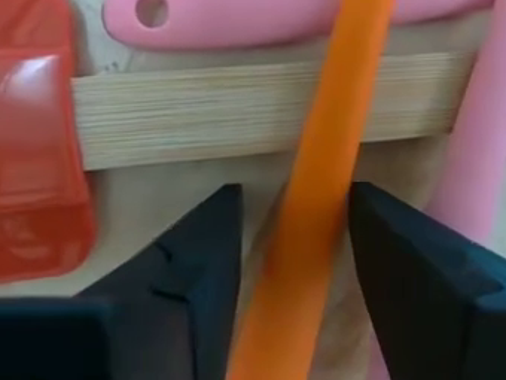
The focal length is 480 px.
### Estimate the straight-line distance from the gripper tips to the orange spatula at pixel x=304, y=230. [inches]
approx. 0.5in

